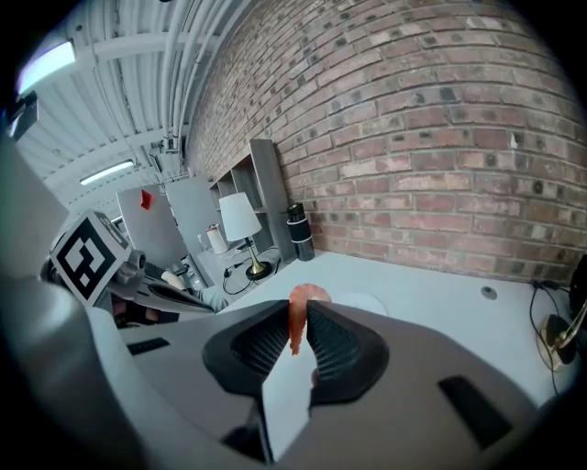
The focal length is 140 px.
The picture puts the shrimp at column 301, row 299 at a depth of 11.5 cm.
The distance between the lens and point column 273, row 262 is 71.5 cm.
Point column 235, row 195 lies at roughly 50.6 cm from the camera.
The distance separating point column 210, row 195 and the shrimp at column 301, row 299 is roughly 174.3 cm.
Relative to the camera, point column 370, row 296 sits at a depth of 33.6 cm.
